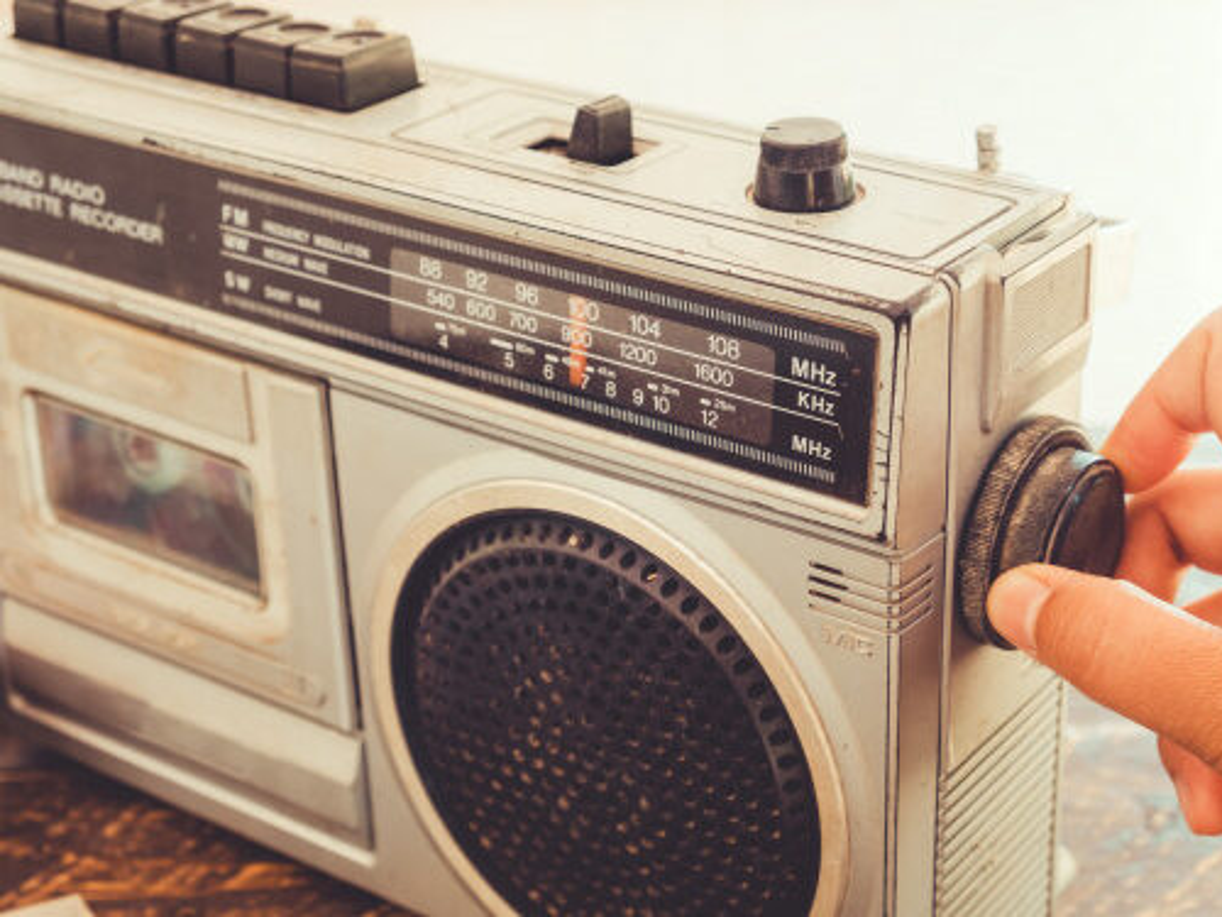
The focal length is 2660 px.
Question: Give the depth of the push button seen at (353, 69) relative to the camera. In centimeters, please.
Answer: 51.9 cm

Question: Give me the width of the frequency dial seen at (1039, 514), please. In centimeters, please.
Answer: 3.8 cm

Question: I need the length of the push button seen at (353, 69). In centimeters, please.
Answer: 2.4 cm

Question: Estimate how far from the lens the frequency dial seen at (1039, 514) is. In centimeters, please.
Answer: 46.6 cm

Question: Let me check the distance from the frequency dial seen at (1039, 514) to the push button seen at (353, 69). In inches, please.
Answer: 6.4 in

